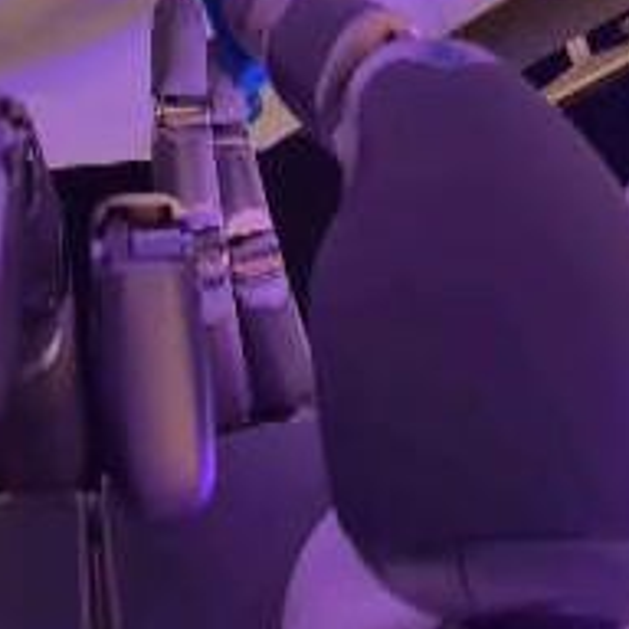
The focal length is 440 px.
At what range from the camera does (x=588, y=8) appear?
0.41 meters

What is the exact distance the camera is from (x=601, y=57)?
1140mm

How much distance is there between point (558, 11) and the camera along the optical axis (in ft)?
1.21

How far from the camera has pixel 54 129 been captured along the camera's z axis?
7.66 inches

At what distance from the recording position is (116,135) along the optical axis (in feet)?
0.78

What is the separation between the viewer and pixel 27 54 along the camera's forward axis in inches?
5.20

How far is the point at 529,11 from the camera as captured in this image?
0.34 m
